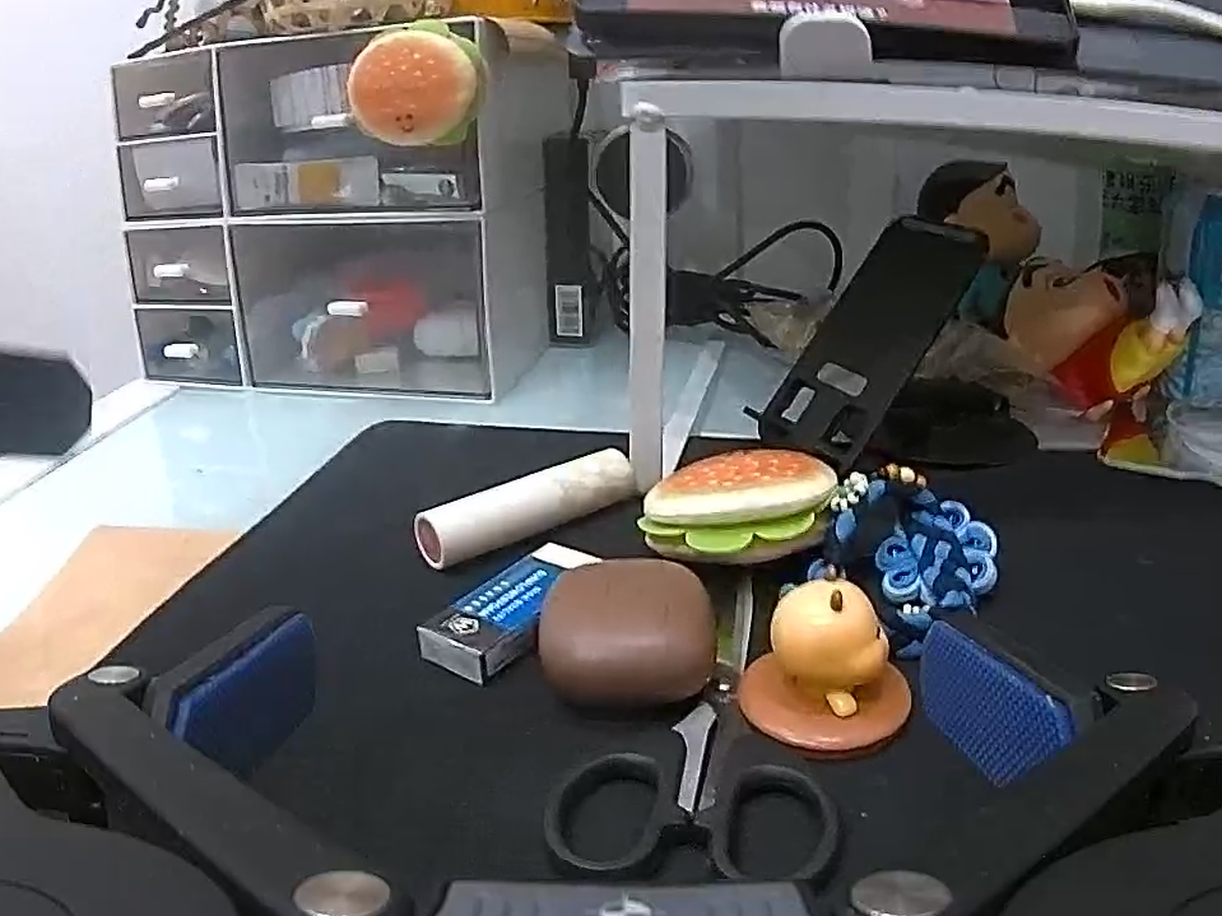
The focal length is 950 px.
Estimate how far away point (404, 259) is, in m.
0.44
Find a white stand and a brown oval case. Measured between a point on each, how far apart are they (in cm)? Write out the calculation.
White stand: pixel (1022, 121), depth ≈ 27.1 cm
Brown oval case: pixel (627, 637), depth ≈ 22.9 cm
Difference across the image ≈ 19.1 cm
Depth difference = 27.1 - 22.9 = 4.2 cm
Distance = √(difference across the image² + depth difference²) = √(19.1² + 4.2²) = 19.6 cm
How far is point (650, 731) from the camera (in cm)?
21.8
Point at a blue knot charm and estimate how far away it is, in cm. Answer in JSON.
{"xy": [933, 561], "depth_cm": 27.1}
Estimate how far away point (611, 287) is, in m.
0.56
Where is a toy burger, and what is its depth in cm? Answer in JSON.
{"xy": [738, 503], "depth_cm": 27.8}
